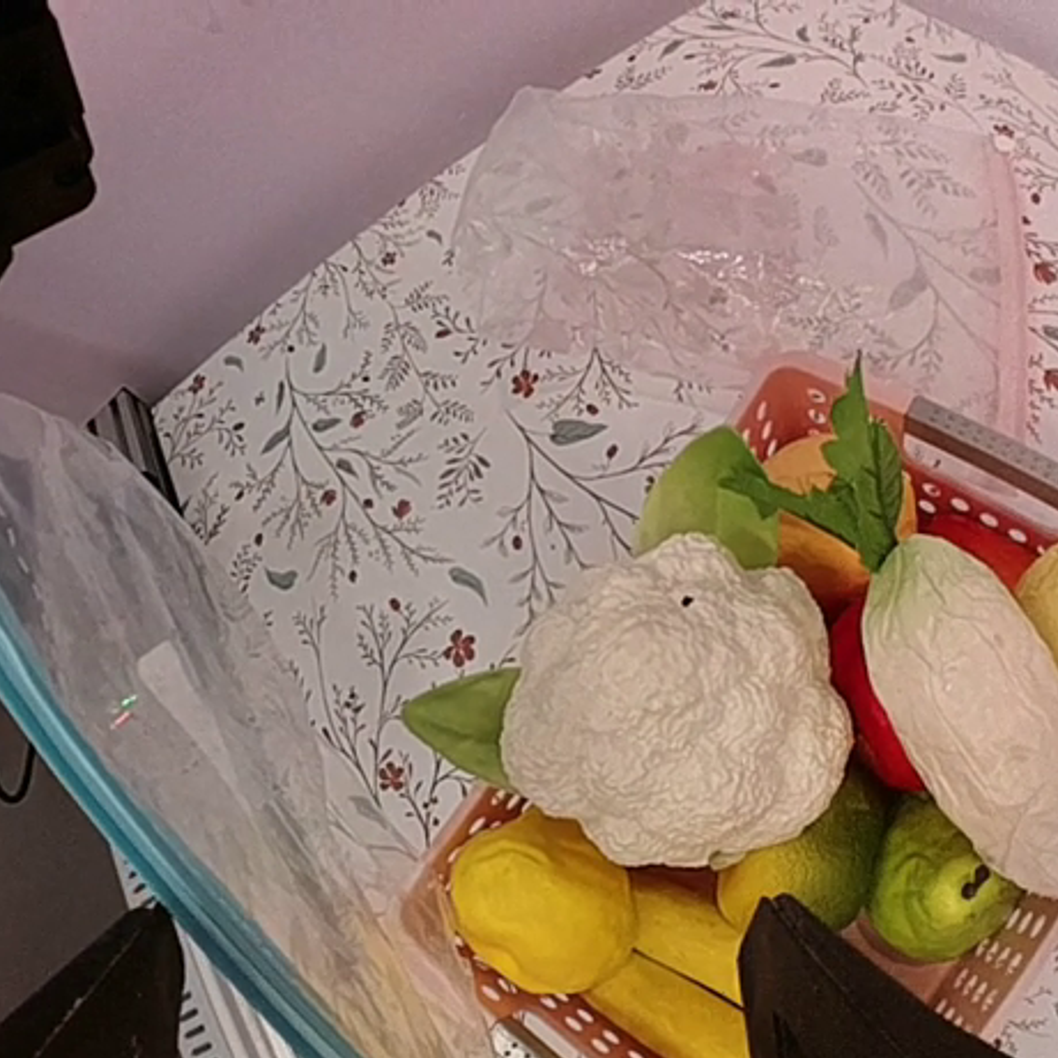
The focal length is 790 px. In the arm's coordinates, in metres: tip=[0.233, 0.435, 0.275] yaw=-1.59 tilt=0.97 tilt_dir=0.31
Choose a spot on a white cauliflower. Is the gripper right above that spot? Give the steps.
White cauliflower: at (679, 723)
Spot straight below the gripper: (709, 906)
Offset right in the image: about 0.011 m (measured in the arm's xy plane; from this camera angle, the point appears left of the landing spot)
Offset up in the image: about 0.054 m
Image right, in the arm's axes = (cos(yaw), sin(yaw)) = (cos(-1.59), sin(-1.59)) = (-0.019, -1.000)
Image up, in the arm's axes = (-sin(yaw), cos(yaw)) = (1.000, -0.019)
Move = offset right * image right + offset up * image up = 0.011 * (-0.019, -1.000) + 0.054 * (1.000, -0.019) = (0.054, -0.012) m
Goal = tip + move = (0.233, 0.435) + (0.054, -0.012) = (0.287, 0.423) m
Length of the move = sqrt(0.054^2 + (-0.012)^2) = 0.055 m
Lined up (within 0.02 m)? 0.055 >= 0.02, so no
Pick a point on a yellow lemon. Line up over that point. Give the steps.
Yellow lemon: at (541, 902)
Spot straight below the gripper: (709, 906)
Offset right in the image: about -0.048 m
Offset up in the image: about 0.007 m
Image right, in the arm's axes = (cos(yaw), sin(yaw)) = (cos(-1.59), sin(-1.59)) = (-0.019, -1.000)
Image up, in the arm's axes = (-sin(yaw), cos(yaw)) = (1.000, -0.019)
Move = offset right * image right + offset up * image up = -0.048 * (-0.019, -1.000) + 0.007 * (1.000, -0.019) = (0.008, 0.048) m
Goal = tip + move = (0.233, 0.435) + (0.008, 0.048) = (0.241, 0.483) m
Length of the move = sqrt(0.008^2 + 0.048^2) = 0.049 m
Lined up before the move (within 0.02 m)? 0.049 >= 0.02, so no
